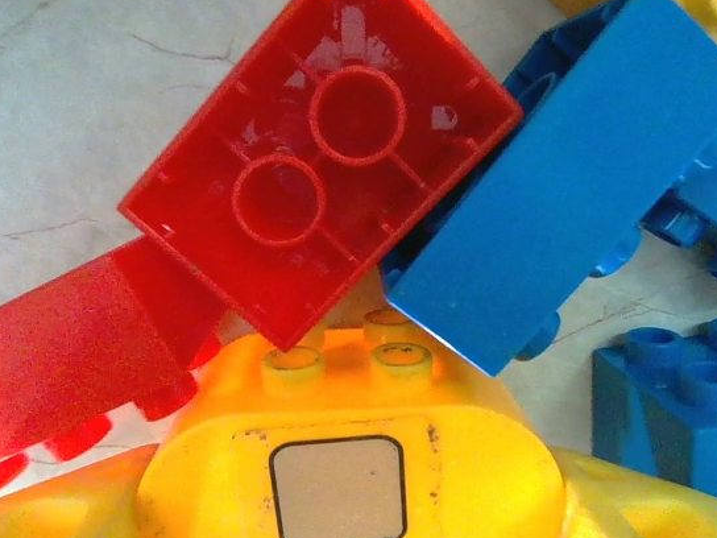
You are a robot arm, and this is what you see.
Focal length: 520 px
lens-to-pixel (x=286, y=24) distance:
67 mm
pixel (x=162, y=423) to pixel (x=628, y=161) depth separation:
40 mm
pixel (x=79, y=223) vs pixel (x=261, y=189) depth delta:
20 mm
